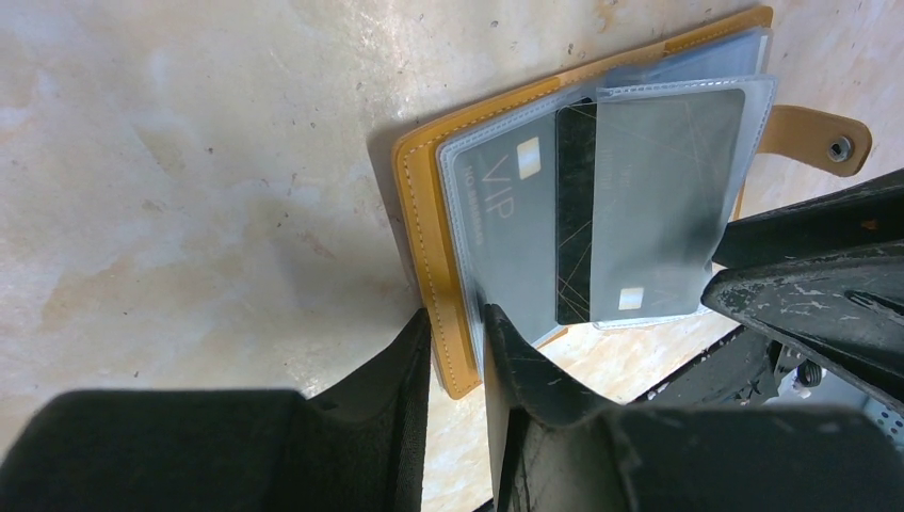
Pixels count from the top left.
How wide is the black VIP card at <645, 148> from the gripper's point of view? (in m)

Close to 0.055 metres.

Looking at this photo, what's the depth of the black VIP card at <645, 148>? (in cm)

The camera is 14.1 centimetres from the black VIP card at <645, 148>.

